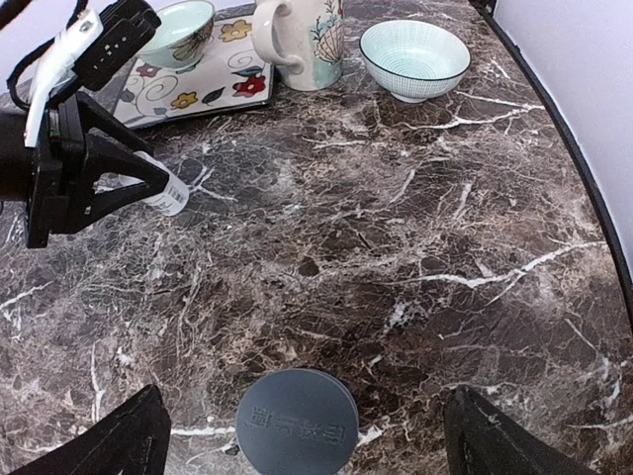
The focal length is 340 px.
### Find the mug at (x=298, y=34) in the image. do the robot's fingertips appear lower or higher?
Lower

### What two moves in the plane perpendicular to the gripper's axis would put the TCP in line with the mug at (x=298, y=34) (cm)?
Left 1.0 centimeters; up 13.9 centimeters

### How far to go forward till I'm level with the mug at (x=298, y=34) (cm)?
26.7 centimeters

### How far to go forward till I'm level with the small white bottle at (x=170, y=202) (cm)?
17.4 centimeters

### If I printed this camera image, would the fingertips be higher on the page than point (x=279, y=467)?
Yes

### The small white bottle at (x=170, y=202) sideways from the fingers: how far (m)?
Left 0.107 meters

